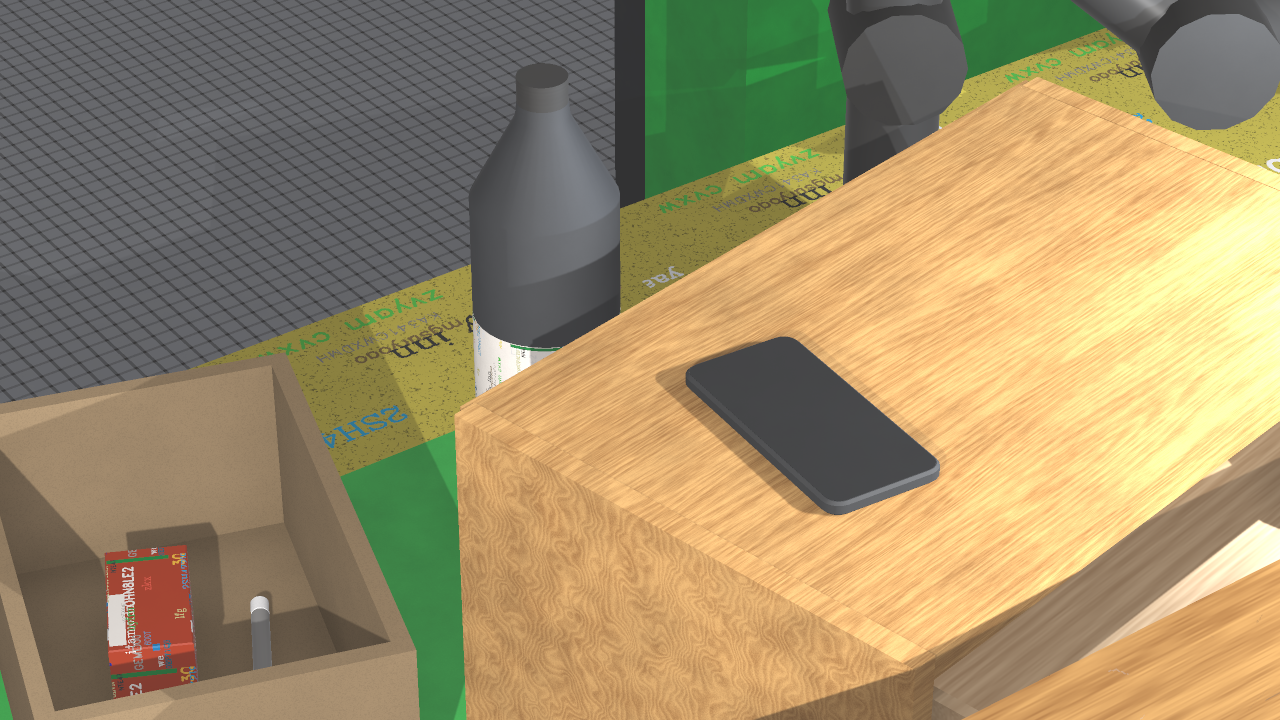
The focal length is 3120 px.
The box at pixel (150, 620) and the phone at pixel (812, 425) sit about 0.43 m from each other.
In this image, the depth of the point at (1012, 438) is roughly 1.58 m.
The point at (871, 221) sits 1.76 m from the camera.
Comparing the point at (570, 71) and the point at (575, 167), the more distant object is the point at (570, 71).
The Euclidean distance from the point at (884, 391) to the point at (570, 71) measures 2.68 m.
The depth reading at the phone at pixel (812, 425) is 1.58 m.
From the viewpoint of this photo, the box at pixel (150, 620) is 1.76 m away.
